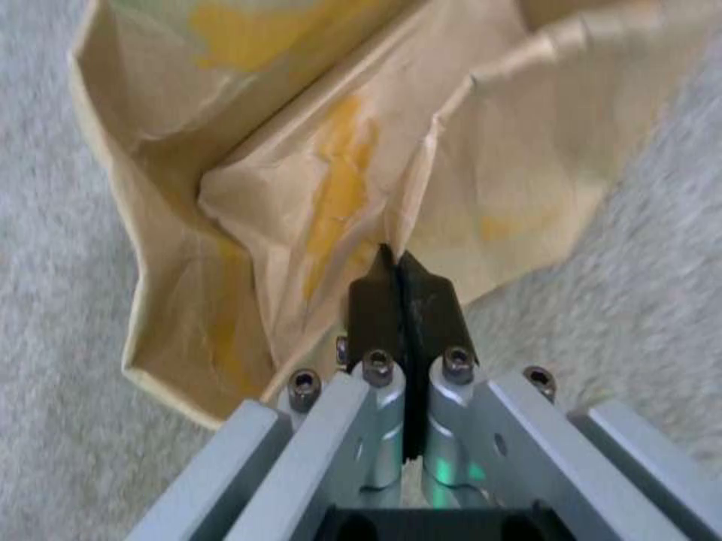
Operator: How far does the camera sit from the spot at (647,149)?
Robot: 14.7 centimetres
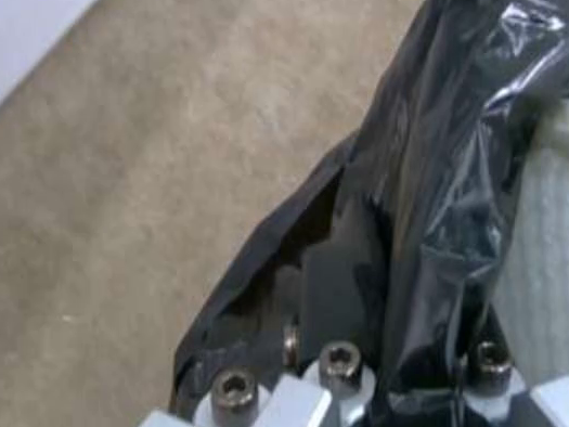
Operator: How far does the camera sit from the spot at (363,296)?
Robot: 10.7 centimetres
